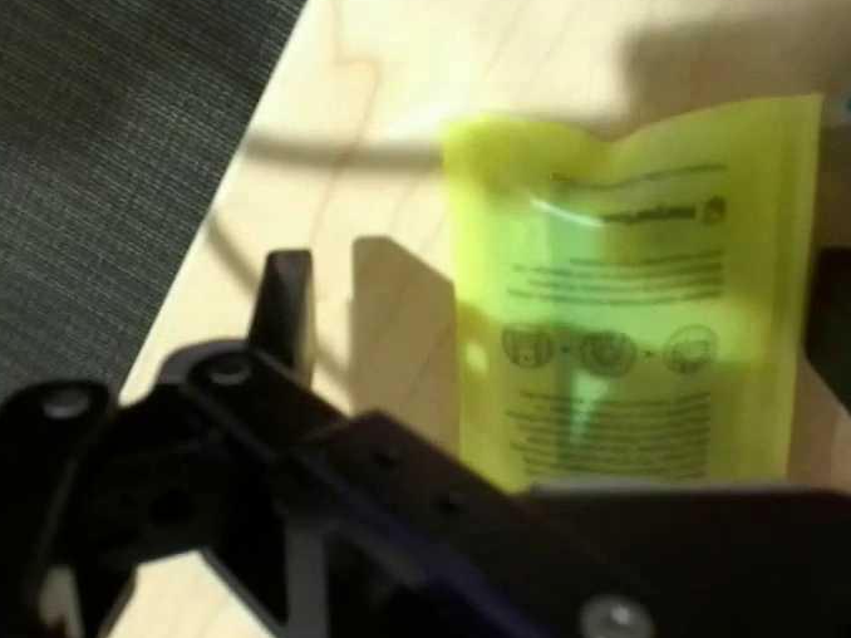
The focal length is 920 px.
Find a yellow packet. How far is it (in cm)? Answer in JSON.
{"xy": [636, 237], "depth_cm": 15.4}
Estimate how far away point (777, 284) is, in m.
0.156
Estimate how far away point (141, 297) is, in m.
1.160
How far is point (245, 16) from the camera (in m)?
1.001
